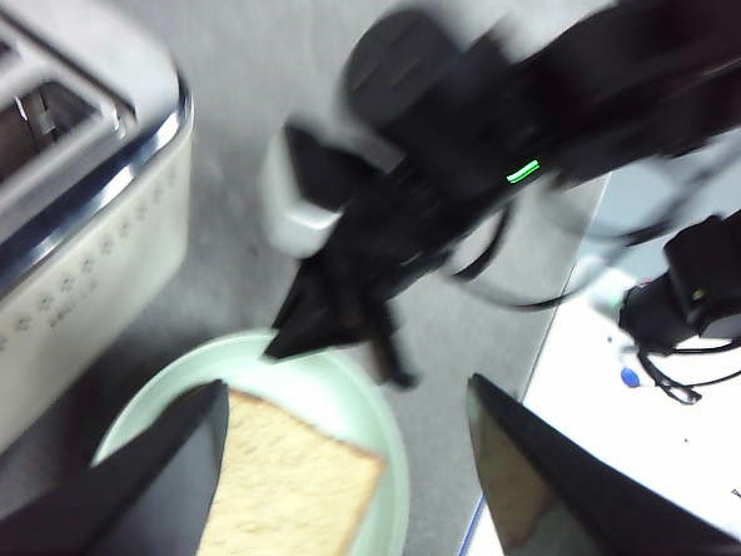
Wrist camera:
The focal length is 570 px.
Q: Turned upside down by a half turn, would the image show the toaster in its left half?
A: no
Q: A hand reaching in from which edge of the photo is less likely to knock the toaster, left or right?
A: right
